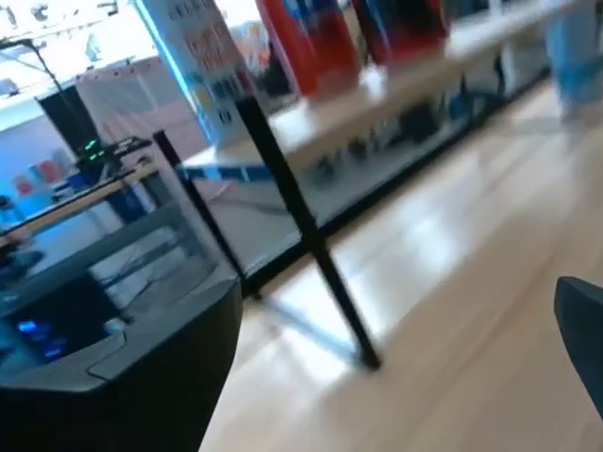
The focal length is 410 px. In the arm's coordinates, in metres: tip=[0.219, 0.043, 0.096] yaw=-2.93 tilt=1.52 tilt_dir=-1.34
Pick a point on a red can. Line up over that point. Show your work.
Red can: at (305, 25)
Where the gripper would land: below the image
Gap right in the image ≈ -0.022 m
Gap up in the image ≈ 0.269 m
Image right, in the arm's axes = (cos(yaw), sin(yaw)) = (cos(-2.93), sin(-2.93)) = (-0.978, -0.210)
Image up, in the arm's axes = (-sin(yaw), cos(yaw)) = (0.210, -0.978)
Move = gap right * image right + gap up * image up = -0.022 * (-0.978, -0.210) + 0.269 * (0.210, -0.978) = (0.078, -0.258) m
Goal = tip + move = (0.219, 0.043) + (0.078, -0.258) = (0.297, -0.215) m
Length of the move = sqrt(0.078^2 + (-0.258)^2) = 0.270 m
Lined up to begin with (within 0.02 m)? 0.270 >= 0.02, so no
